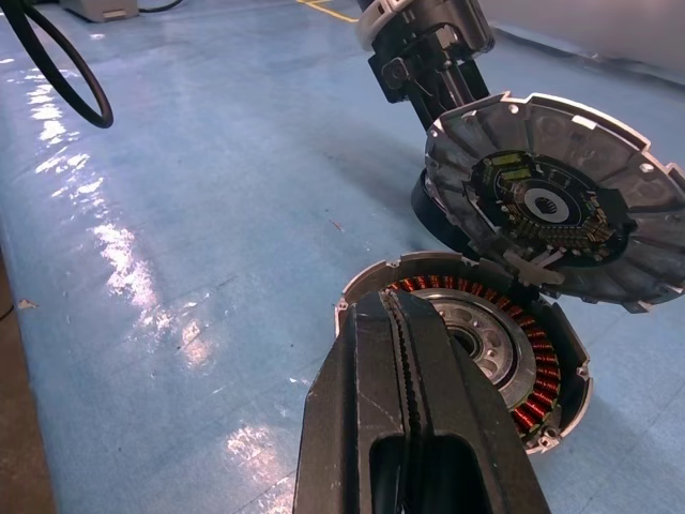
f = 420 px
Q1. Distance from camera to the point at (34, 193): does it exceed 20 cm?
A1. Yes.

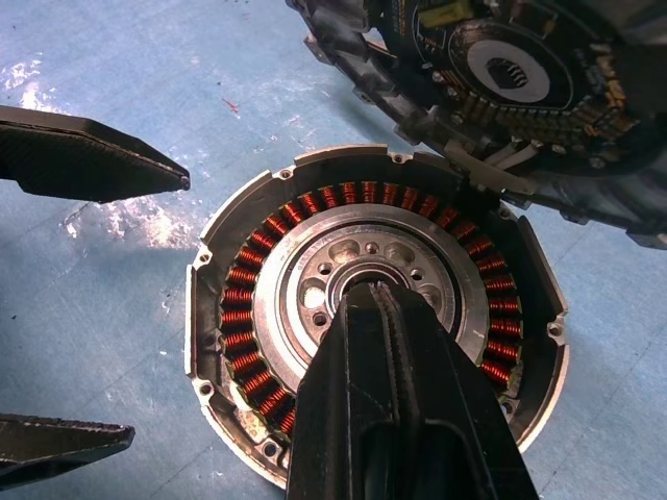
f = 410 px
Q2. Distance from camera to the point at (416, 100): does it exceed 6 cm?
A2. Yes.

